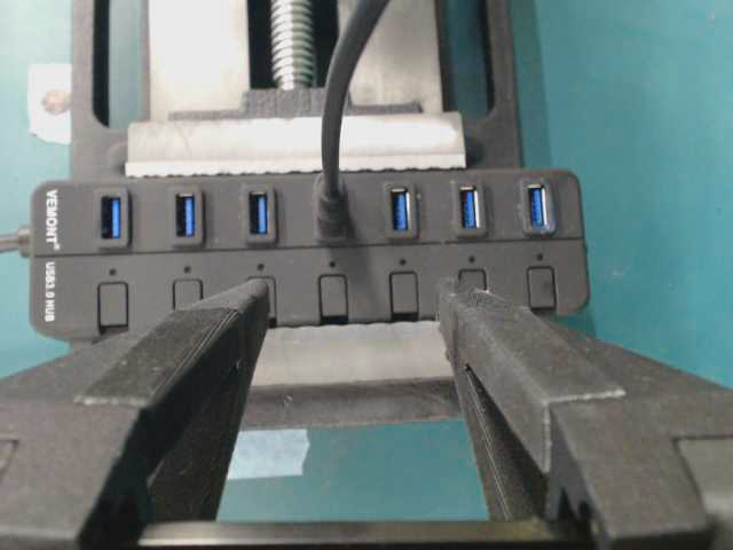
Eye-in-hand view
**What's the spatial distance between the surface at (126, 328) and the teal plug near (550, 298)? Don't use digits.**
not in the image

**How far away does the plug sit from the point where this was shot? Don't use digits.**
two hundred one millimetres

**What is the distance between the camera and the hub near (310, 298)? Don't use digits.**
two hundred sixteen millimetres

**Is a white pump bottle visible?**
no

